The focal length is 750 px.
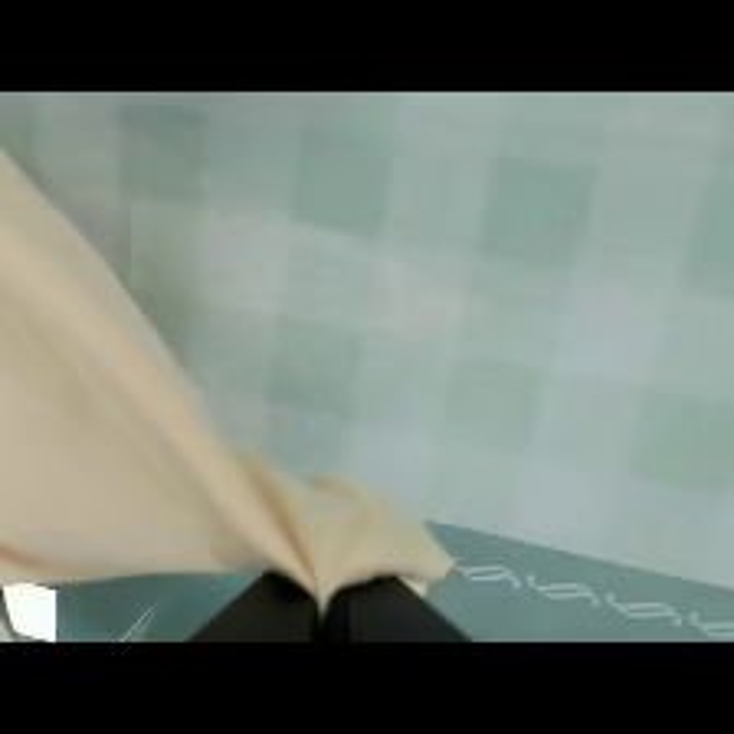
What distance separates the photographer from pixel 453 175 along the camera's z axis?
0.308 metres

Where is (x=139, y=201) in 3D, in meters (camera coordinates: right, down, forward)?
(-0.081, -0.093, 0.338)

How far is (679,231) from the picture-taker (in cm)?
29.7

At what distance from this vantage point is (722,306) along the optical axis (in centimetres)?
30.2

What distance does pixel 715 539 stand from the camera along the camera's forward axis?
12.93 inches

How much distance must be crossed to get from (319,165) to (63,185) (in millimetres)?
119

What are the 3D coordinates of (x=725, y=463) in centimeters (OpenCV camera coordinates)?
(17.2, 2.4, 31.9)

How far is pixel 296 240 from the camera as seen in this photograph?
1.080 ft

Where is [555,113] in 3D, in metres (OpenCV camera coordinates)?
(0.092, -0.115, 0.293)

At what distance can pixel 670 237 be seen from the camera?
0.978ft

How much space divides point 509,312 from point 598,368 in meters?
0.044

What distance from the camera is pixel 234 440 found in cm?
36.5

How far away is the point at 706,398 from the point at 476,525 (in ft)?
0.368

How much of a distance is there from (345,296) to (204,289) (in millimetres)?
66

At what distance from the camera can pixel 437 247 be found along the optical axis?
318 mm

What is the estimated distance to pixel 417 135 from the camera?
0.306 meters

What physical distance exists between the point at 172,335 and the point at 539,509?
0.188 m

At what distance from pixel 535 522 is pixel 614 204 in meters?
0.142
